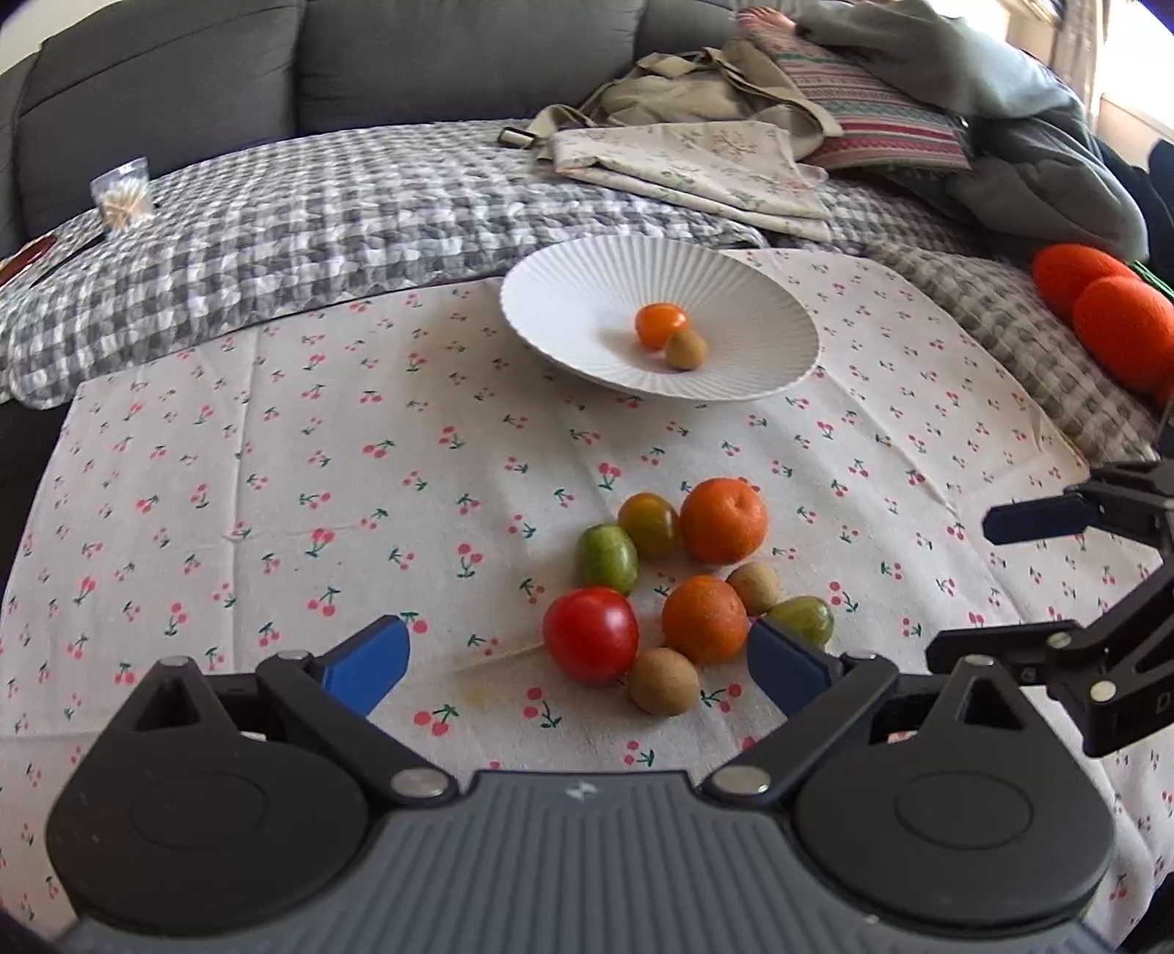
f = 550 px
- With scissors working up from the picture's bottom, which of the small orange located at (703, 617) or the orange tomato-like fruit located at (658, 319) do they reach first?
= the small orange
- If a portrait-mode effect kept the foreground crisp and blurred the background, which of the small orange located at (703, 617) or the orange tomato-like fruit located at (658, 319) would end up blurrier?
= the orange tomato-like fruit
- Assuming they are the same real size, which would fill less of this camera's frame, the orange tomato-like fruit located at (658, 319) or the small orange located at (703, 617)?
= the orange tomato-like fruit
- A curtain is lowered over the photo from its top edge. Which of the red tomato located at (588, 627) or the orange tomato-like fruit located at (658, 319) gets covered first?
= the orange tomato-like fruit
